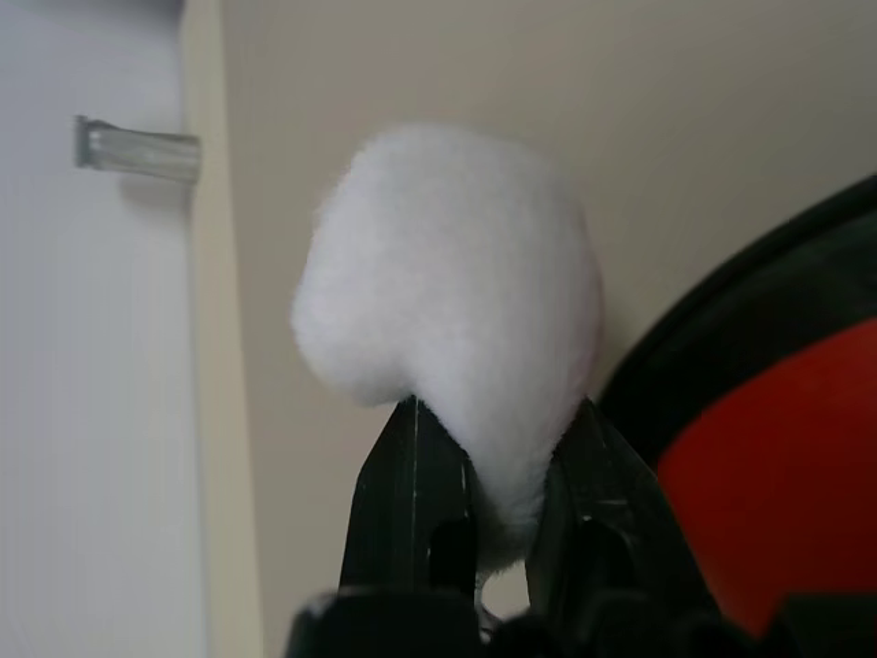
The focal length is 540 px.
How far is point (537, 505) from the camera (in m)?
0.067
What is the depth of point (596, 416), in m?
0.071
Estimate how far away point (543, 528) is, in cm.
6.6
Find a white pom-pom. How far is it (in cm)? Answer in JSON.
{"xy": [448, 288], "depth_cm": 6.6}
